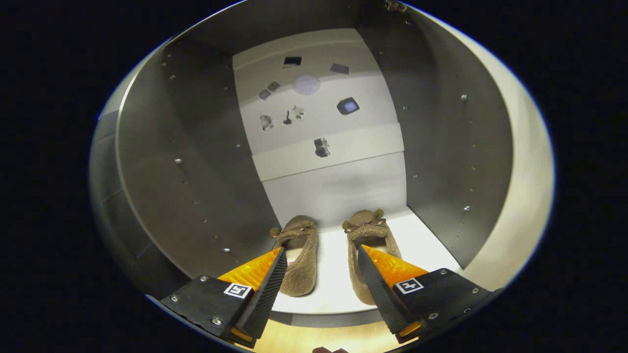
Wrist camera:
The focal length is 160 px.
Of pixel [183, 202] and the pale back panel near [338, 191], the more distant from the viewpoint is the pale back panel near [338, 191].
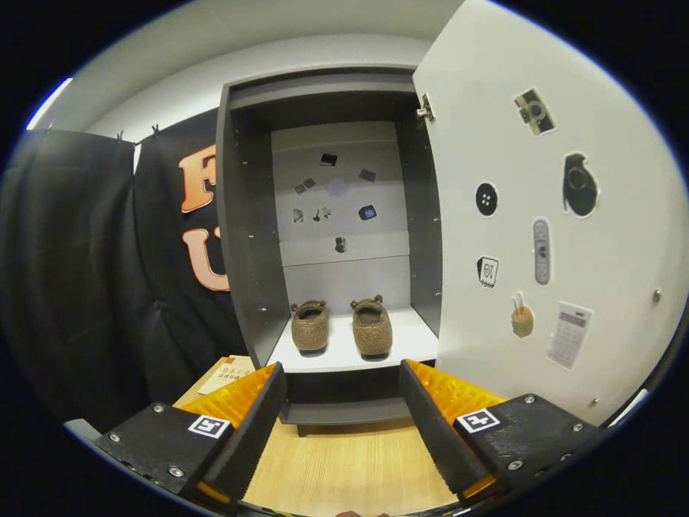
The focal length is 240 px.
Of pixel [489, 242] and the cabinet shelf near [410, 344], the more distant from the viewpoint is the cabinet shelf near [410, 344].
